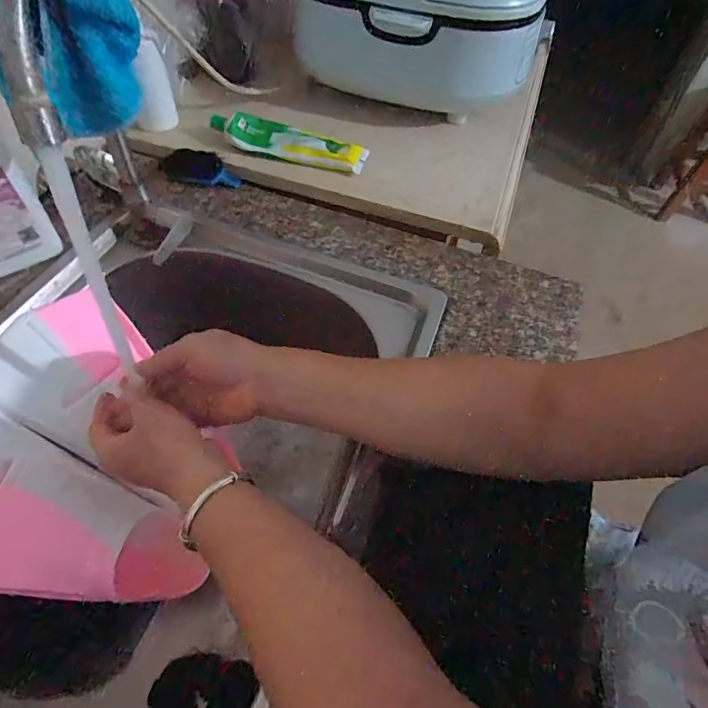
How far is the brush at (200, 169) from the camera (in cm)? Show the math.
Edges: (160, 168), (240, 180)
Real size parallel to the image plane: about 9.9 cm
Apparent size = sqrt((240 - 160)^2 + (180 - 168)^2) = 81 px
Focal length: about 450 px
Distance = focal length * real size / apparent size = 450 * 9.9 / 81 = 55.0 cm
